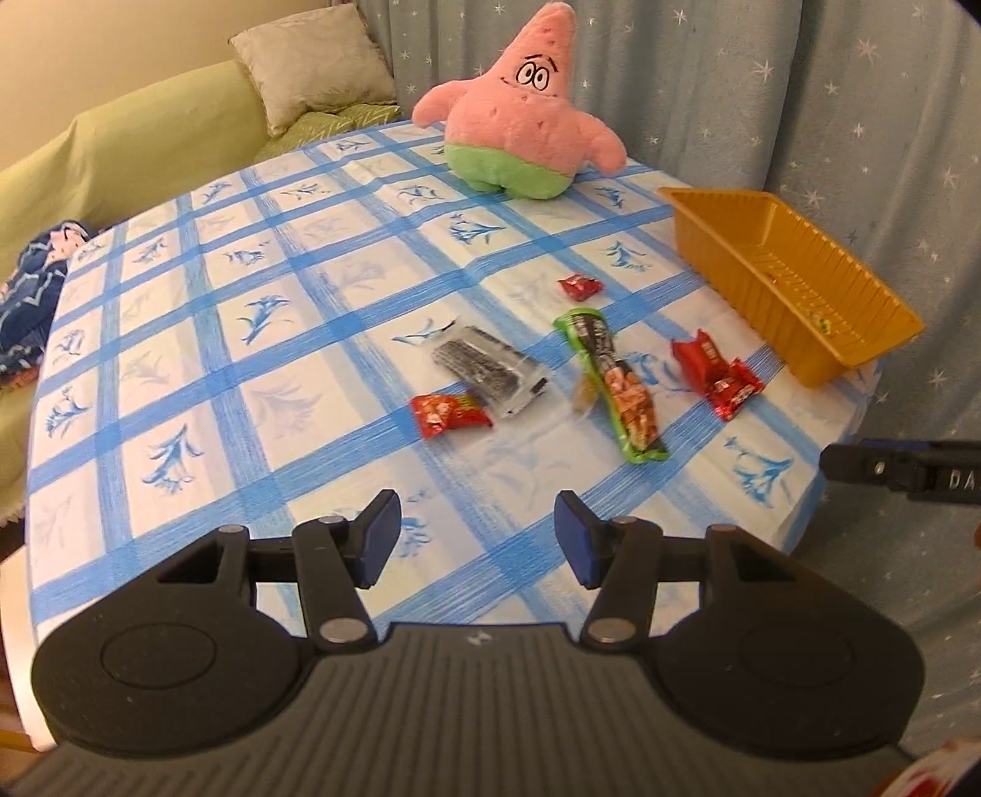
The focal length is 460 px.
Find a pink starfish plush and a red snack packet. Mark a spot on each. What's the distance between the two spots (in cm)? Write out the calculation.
Pink starfish plush: pixel (515, 133), depth ~ 42.5 cm
Red snack packet: pixel (437, 413), depth ~ 28.4 cm
Difference across the image ~ 28.9 cm
Depth difference = 42.5 - 28.4 = 14.1 cm
Total distance = sqrt(difference across the image**2 + depth difference**2) = sqrt(28.9**2 + 14.1**2) = 32.2 cm
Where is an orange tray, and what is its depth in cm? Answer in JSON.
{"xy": [822, 311], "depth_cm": 40.1}
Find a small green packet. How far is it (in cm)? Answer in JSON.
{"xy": [584, 327], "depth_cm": 30.3}
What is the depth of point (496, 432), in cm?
29.5
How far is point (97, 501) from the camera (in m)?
0.239
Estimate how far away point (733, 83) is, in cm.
43.2
